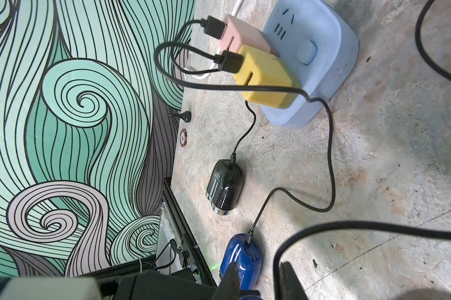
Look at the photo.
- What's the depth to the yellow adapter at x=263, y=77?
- 150 mm
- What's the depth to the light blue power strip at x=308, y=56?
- 162 mm
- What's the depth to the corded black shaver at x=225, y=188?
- 276 mm
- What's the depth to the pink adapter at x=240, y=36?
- 162 mm
